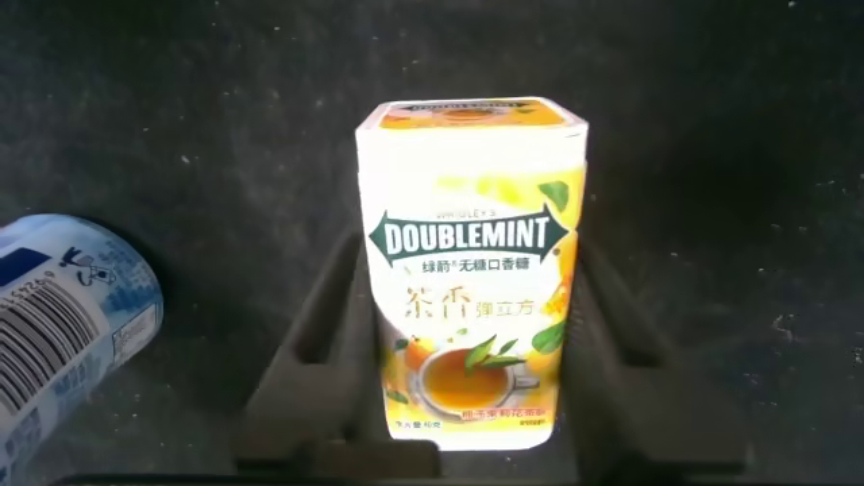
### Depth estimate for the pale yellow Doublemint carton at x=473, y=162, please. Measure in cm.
8.7

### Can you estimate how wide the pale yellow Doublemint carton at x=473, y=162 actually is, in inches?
1.8

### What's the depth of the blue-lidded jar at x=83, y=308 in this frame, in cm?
11.0

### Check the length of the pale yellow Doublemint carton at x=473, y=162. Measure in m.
0.090

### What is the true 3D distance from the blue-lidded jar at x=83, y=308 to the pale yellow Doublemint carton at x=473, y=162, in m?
0.104

